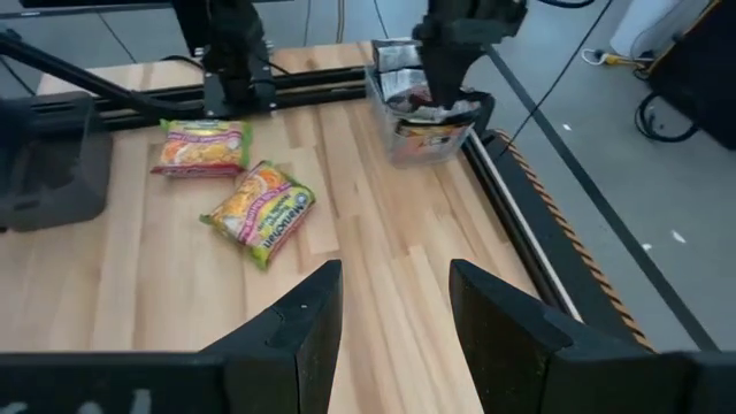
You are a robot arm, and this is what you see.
distant one of pixel (40,97), pixel (349,54) - Pixel (349,54).
depth to pixel (221,47) - 56.5 centimetres.
measured depth of pixel (222,69) - 59.6 centimetres.
depth at pixel (470,39) - 41.4 centimetres.
pixel (645,284) camera depth - 152.1 centimetres.
d(pixel (40,97), pixel (470,39)) - 64.2 centimetres.
pixel (349,54) → pixel (222,69) length - 29.5 centimetres.
depth of pixel (518,44) - 248.0 centimetres.
